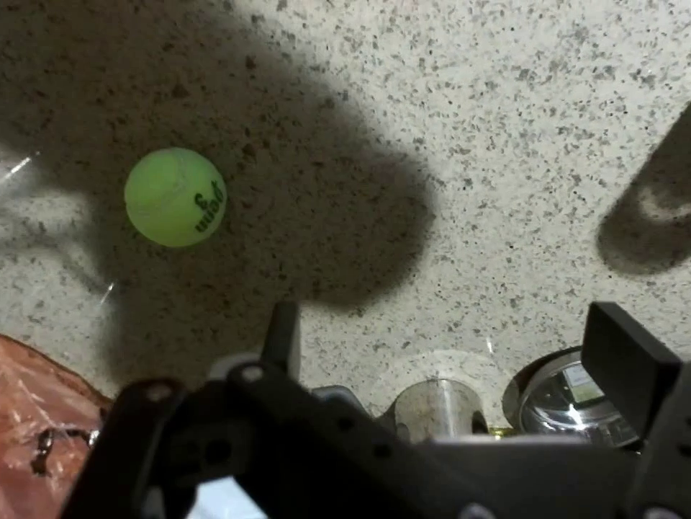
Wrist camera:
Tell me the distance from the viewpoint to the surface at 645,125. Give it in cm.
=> 36.1 cm
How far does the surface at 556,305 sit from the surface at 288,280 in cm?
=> 22.9 cm
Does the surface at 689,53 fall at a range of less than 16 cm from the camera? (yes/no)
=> No
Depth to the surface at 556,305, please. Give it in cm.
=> 45.2 cm
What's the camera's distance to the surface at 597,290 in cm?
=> 44.1 cm
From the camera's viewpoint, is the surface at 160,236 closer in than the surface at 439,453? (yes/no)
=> No
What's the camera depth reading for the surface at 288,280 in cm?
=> 44.7 cm
